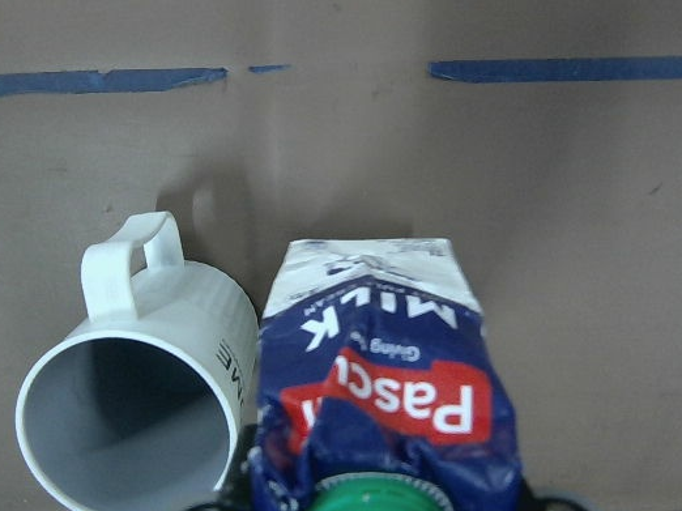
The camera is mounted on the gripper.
(1) Distance between the milk near (384, 396) and the cup near (136, 417) please
Solution: Around 0.190 m, point to point.
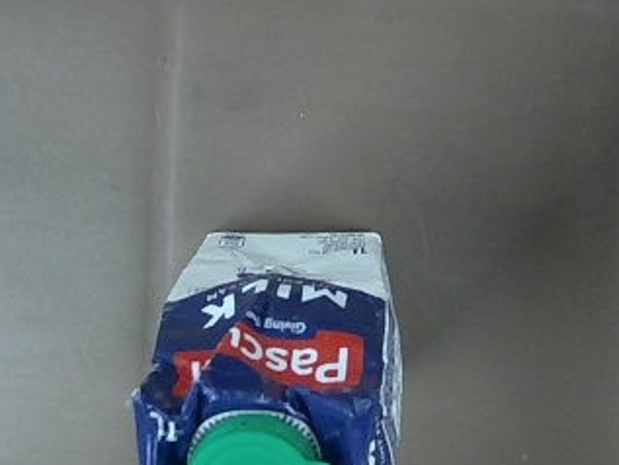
(2) Distance between the point at (383, 374) and the point at (461, 460) please
Solution: Around 0.205 m, point to point.
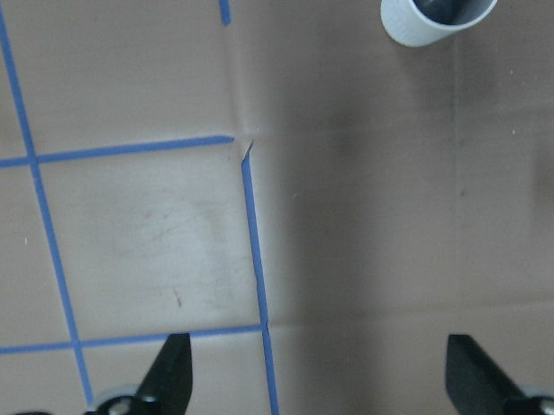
(3) Distance between the point at (478, 398) and the point at (517, 72) please
Solution: Around 0.439 m, point to point.
